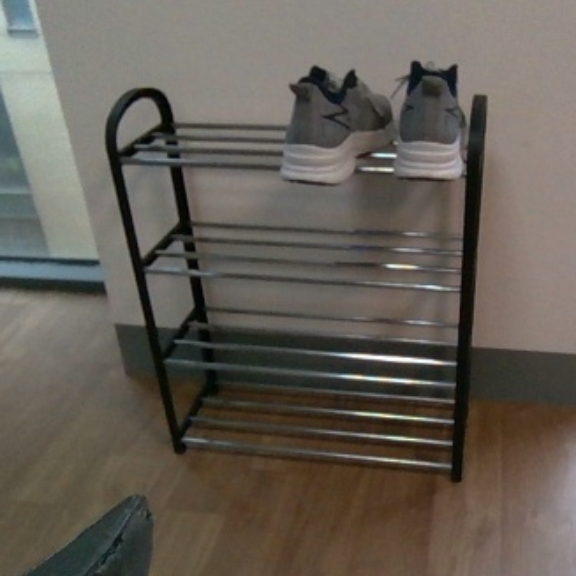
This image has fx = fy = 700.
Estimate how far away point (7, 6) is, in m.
1.442
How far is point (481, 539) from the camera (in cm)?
102.3
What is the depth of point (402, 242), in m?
1.135
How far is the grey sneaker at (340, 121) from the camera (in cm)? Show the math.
True size ≈ 12.9 cm
Opposite edges: (334, 183), (345, 76)
Size in the image = √((345 - 334)² + (183 - 76)²) = 108 px
Depth = focal length × true size / size in the image = 700 × 12.9 / 108 = 83.6 cm
